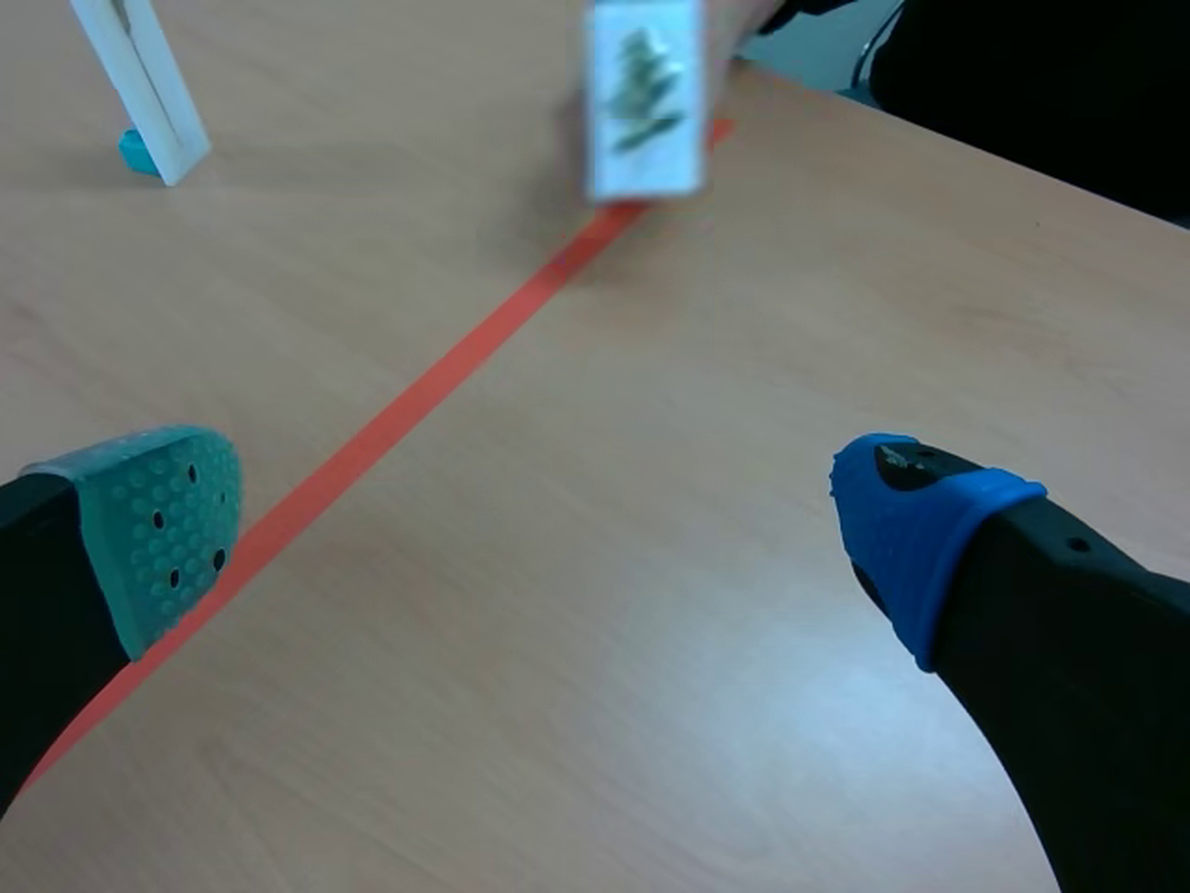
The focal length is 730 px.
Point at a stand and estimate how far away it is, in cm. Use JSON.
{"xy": [142, 84], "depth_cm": 43.1}
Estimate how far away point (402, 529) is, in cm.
34.5
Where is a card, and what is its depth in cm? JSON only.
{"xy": [644, 95], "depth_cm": 36.8}
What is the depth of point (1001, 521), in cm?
8.0
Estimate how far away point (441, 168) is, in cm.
50.5
